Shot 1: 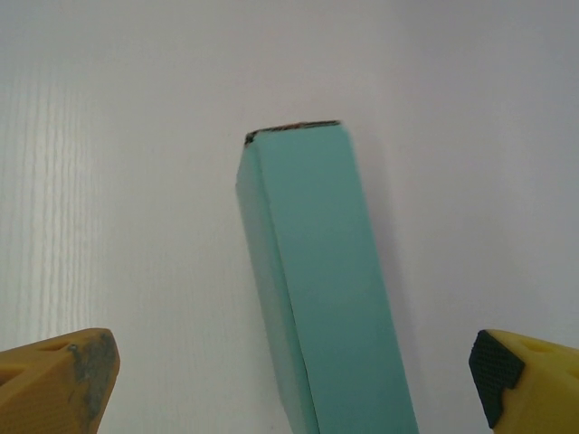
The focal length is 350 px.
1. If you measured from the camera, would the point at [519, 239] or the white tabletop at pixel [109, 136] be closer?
The white tabletop at pixel [109, 136] is nearer.
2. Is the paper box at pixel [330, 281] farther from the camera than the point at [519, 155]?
nope
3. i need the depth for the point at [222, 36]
The point at [222, 36] sits about 254mm away.
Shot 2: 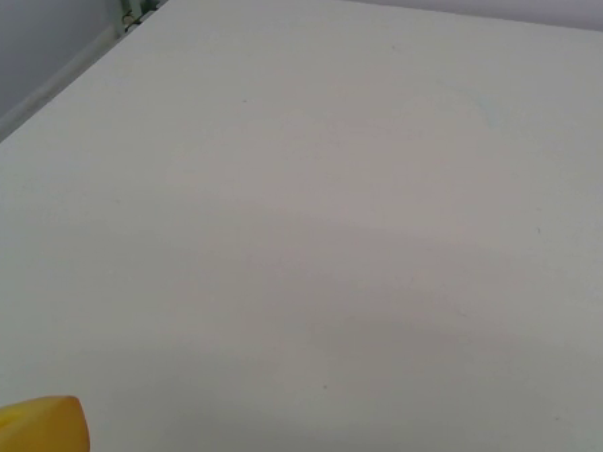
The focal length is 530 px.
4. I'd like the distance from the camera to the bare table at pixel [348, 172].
Estimated at 269mm.
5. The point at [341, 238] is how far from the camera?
237mm from the camera.
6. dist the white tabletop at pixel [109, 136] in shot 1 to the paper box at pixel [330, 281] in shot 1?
About 183mm apart.
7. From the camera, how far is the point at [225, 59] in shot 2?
I'd estimate 357mm.
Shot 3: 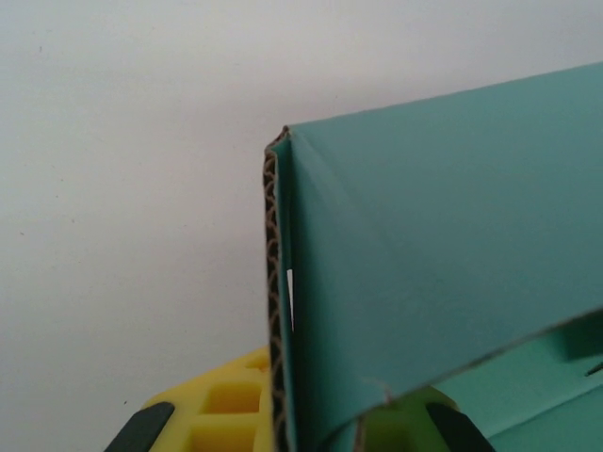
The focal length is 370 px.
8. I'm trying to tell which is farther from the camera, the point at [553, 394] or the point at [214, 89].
The point at [214, 89] sits farther back.
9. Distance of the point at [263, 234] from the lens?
The camera is 169mm from the point at [263, 234].
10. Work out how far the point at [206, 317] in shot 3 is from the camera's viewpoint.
Looks like 153mm.
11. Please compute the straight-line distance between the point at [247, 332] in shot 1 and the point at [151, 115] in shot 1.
approx 159mm
